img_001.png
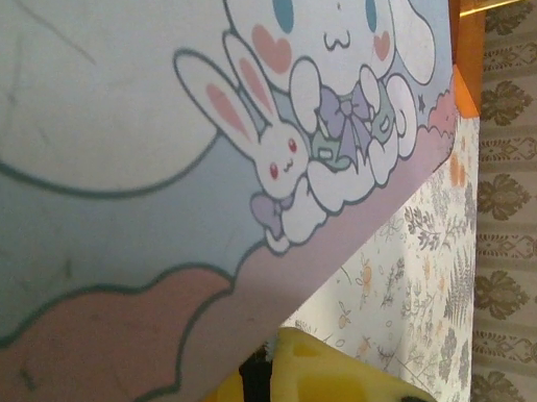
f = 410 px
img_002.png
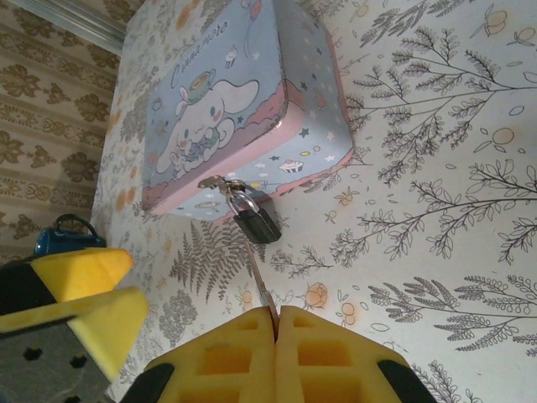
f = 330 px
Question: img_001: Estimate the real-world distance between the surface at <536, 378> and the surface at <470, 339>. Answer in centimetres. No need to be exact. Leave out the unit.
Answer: 10

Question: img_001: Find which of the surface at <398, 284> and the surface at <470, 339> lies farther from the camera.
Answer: surface at <470, 339>

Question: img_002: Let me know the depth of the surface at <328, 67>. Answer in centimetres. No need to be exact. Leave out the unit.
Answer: 24

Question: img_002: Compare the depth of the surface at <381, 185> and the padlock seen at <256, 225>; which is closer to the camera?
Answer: surface at <381, 185>

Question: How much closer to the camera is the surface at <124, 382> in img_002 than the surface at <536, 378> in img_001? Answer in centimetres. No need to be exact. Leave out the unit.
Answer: 14

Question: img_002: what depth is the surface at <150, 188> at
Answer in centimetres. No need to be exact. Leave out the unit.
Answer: 28

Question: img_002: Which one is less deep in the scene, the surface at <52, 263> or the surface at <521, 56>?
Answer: surface at <521, 56>

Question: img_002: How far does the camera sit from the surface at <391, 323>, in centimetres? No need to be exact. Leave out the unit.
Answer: 19

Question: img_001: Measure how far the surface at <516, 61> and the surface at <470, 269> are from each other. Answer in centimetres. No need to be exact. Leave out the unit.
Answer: 32

